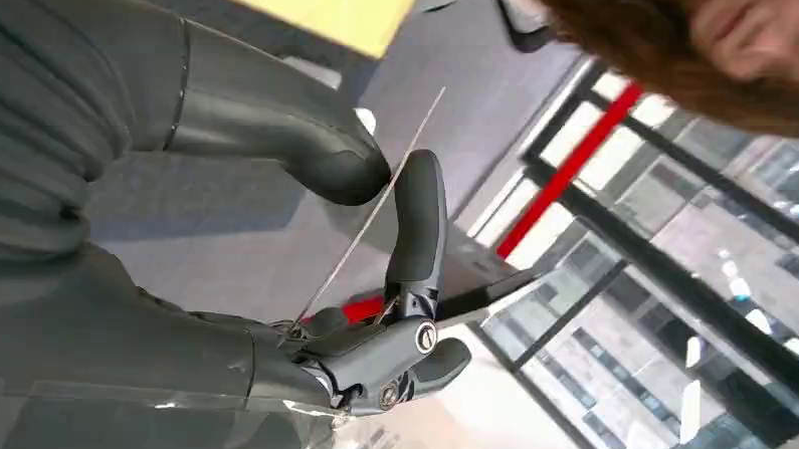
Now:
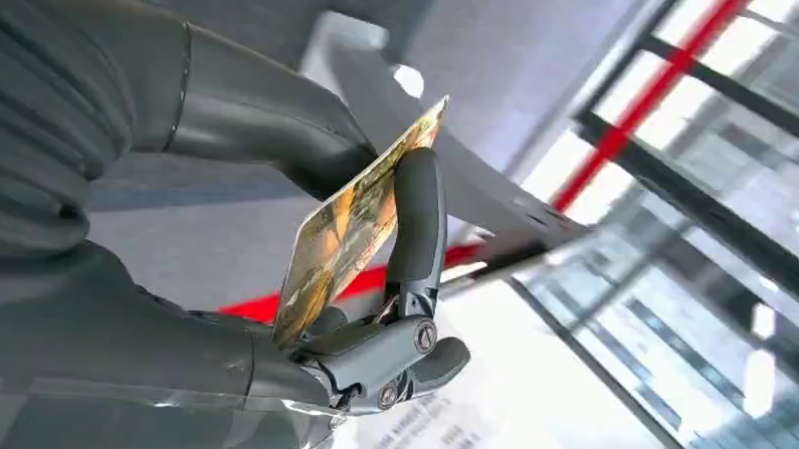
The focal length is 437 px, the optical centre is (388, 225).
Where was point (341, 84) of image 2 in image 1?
hidden
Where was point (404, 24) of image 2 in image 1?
[357, 73]
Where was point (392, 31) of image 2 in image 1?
[348, 77]
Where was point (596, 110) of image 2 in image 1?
[541, 153]
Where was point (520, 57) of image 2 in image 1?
[470, 103]
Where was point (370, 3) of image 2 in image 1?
[326, 52]
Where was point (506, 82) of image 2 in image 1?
[457, 125]
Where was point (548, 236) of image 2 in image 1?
[491, 282]
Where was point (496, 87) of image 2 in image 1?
[448, 130]
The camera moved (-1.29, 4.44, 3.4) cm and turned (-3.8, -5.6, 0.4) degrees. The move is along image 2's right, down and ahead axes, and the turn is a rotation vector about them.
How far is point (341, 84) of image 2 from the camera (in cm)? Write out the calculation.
In image 1: hidden, so can't triangulate
Depth ≈ 150.3 cm
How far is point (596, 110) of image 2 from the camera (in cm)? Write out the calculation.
In image 1: (541, 153)
Lens distortion: small
Without the rotation = (541, 153) rotated by (3.8, 5.6, -0.4) degrees = (593, 118)
Shift in y = 118 - 110 = 8 px, too small to triangulate
Depth ≈ 333.6 cm
